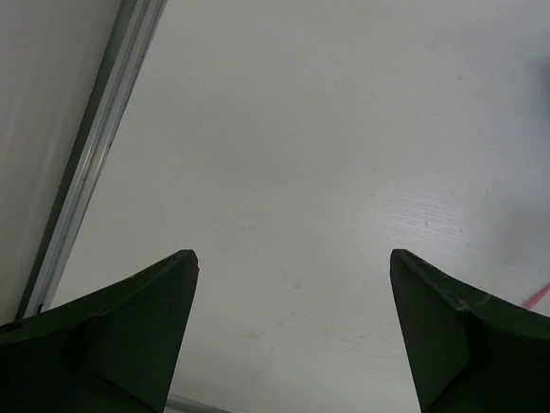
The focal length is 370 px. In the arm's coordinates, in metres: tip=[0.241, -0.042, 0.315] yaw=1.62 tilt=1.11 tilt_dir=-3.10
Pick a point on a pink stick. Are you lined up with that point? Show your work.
Pink stick: pixel (540, 296)
Going straight down, the gripper lands at: (300, 284)
Offset right in the picture ≈ 0.291 m
Offset up in the picture ≈ -0.017 m
Picture right, in the arm's axes = (cos(yaw), sin(yaw)) = (cos(1.62), sin(1.62)) = (-0.049, 0.999)
Picture up, in the arm's axes = (-sin(yaw), cos(yaw)) = (-0.999, -0.049)
Move = offset right × picture right + offset up × picture up = 0.291 × (-0.049, 0.999) + (-0.017) × (-0.999, -0.049) = (0.003, 0.292) m
Goal = tip + move = (0.241, -0.042) + (0.003, 0.292) = (0.244, 0.250) m
Distance to move = √(0.003² + 0.292²) = 0.292 m
Lined up (within 0.02 m)? 0.292 ≥ 0.02, so no
